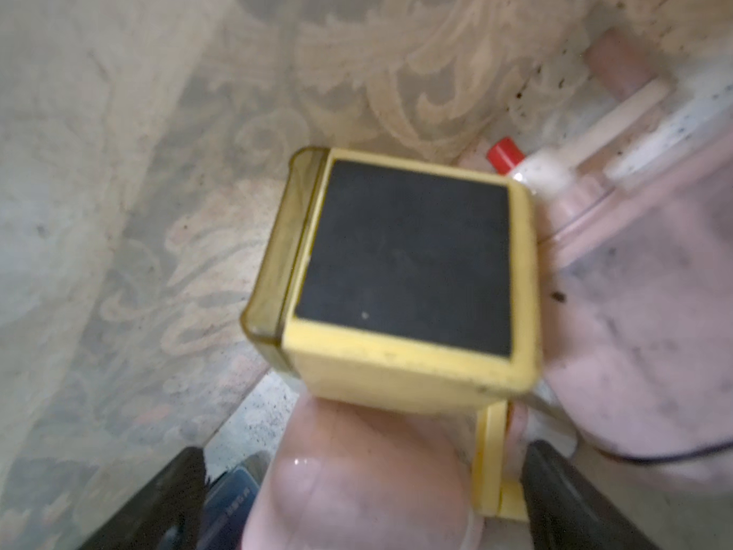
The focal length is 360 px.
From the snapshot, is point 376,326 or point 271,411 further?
point 271,411

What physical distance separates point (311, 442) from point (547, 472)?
71 mm

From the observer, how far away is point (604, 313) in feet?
0.269

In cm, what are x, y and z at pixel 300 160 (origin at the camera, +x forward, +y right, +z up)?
(8.0, -1.5, 2.4)

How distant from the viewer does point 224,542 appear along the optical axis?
15.6 centimetres

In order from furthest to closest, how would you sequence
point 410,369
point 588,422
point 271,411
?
1. point 271,411
2. point 588,422
3. point 410,369

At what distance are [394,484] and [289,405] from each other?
0.085 metres

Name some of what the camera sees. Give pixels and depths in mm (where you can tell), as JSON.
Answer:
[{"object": "yellow sharpener", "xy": [402, 272], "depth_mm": 70}, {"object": "pink sharpener", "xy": [358, 494], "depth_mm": 117}, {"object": "thin black cable", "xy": [713, 450]}]

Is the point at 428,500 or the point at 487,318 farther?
the point at 428,500

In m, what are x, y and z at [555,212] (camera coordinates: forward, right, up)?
(0.086, 0.045, 0.014)

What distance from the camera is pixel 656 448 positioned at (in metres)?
0.084

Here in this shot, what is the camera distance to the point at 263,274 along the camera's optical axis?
0.232 feet

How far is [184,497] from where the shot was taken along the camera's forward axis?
3.40 inches

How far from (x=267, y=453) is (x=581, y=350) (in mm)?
171

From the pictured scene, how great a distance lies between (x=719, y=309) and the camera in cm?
7.2

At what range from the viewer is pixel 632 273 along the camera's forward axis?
0.077 meters

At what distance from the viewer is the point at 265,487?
122 millimetres

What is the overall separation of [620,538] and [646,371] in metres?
0.033
